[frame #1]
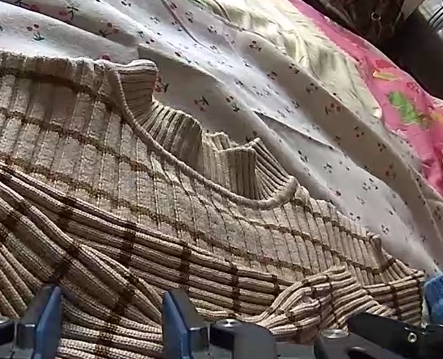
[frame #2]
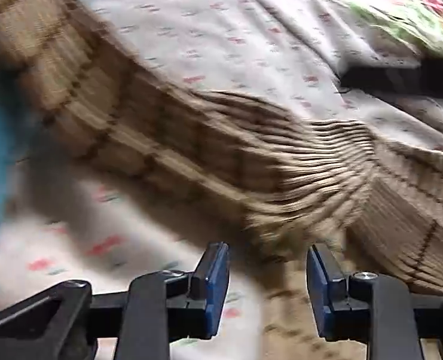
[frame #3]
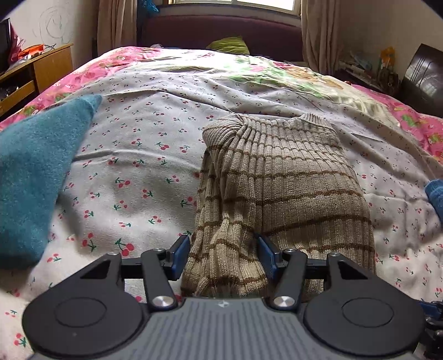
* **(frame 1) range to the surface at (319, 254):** 310 millimeters
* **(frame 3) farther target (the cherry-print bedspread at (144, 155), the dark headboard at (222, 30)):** the dark headboard
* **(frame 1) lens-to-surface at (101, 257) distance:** 179 millimeters
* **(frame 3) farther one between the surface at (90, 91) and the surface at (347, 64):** the surface at (347, 64)
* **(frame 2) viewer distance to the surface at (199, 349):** 179 millimeters
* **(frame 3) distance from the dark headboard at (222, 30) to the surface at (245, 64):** 1248 millimeters
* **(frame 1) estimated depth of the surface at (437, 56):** 1364 millimeters
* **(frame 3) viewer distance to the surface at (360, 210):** 160 millimeters
